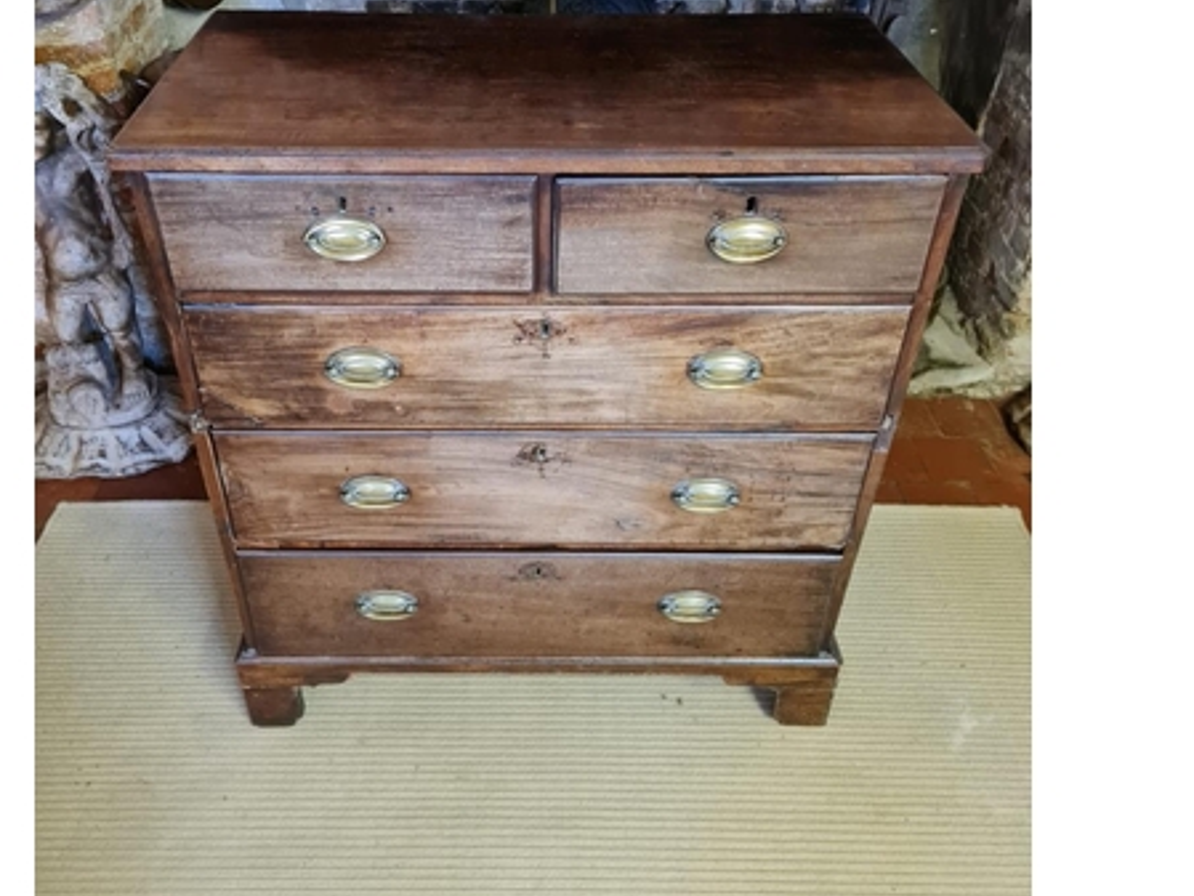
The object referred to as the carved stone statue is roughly 2.6 feet long.
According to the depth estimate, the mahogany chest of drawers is 6.5 feet from the camera.
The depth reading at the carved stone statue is 9.1 feet.
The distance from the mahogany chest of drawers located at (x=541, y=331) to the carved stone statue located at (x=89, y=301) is 3.9 feet.
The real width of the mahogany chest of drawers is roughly 3.0 feet.
